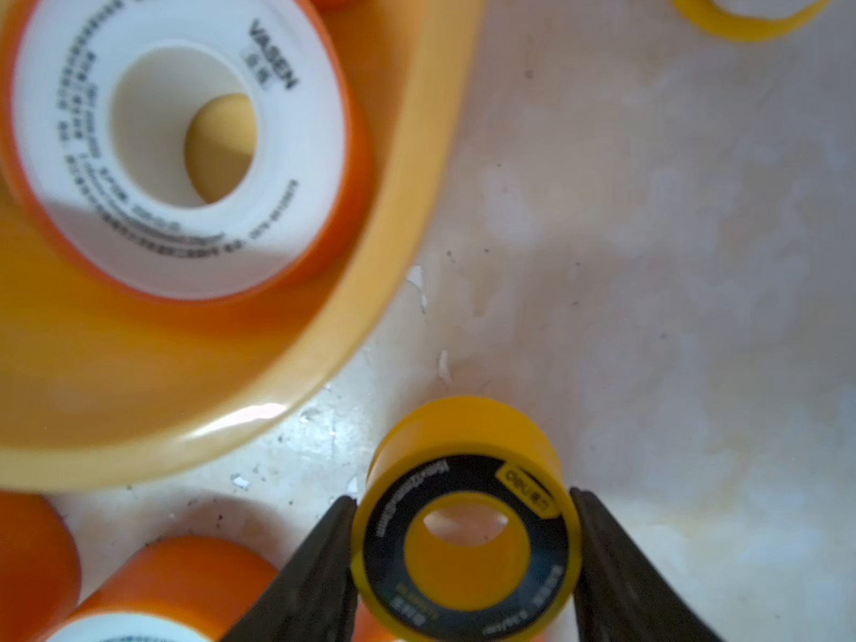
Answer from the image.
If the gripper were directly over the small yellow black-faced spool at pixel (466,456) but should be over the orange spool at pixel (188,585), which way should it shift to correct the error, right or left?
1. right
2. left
2
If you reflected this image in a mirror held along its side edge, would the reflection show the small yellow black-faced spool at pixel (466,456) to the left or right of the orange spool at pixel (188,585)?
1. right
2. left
2
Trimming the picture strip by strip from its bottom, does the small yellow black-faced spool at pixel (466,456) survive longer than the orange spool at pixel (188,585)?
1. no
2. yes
2
